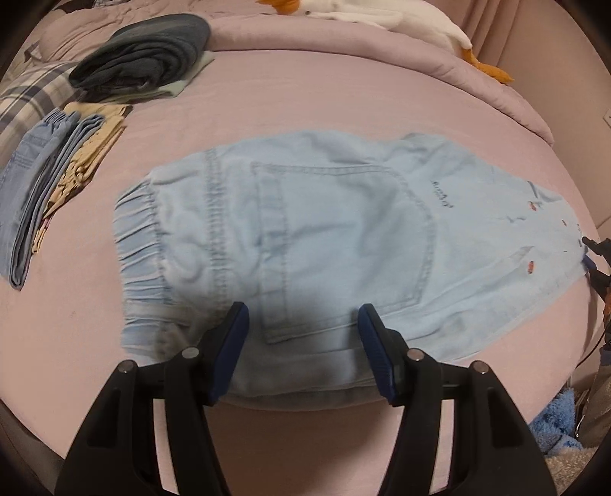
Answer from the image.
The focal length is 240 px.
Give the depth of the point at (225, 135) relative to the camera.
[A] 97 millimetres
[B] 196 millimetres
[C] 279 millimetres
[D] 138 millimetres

B

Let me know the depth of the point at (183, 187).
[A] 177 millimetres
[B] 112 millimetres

B

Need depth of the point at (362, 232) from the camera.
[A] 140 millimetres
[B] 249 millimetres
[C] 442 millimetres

A

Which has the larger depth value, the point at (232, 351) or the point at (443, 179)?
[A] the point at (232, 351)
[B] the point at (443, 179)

B

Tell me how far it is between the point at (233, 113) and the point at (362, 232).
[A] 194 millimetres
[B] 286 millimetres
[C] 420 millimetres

A

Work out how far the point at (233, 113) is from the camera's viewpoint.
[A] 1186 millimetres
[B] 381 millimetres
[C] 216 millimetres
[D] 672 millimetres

C

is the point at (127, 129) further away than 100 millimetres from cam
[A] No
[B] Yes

B

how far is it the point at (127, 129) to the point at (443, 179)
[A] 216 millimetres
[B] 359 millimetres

B

